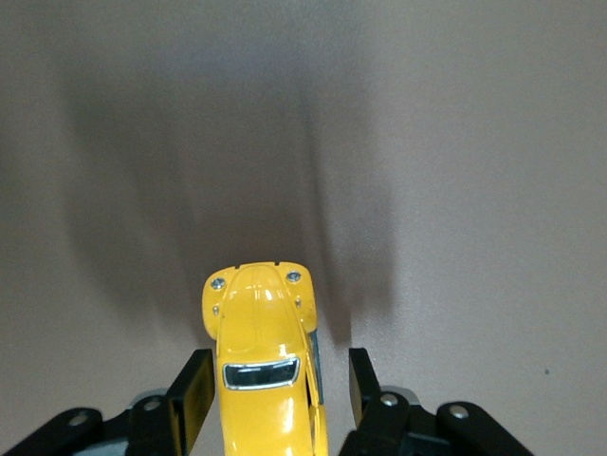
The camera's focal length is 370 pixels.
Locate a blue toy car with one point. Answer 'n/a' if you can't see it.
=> n/a
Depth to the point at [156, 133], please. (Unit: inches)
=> approximately 6.1 inches
